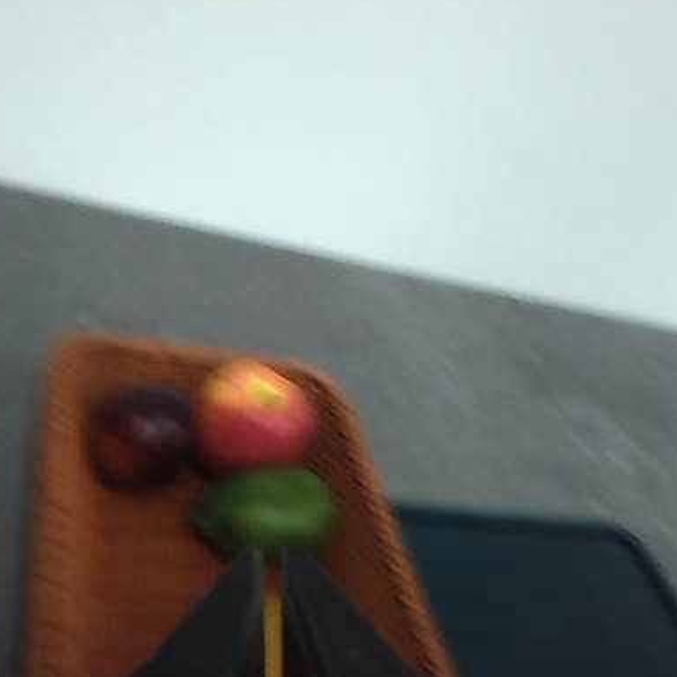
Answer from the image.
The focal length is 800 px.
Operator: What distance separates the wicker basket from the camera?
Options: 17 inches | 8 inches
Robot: 17 inches
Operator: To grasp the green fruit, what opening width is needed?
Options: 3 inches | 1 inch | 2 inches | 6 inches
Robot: 2 inches
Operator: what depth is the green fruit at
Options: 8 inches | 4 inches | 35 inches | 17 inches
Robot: 17 inches
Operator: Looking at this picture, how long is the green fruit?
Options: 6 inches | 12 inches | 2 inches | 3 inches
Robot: 3 inches
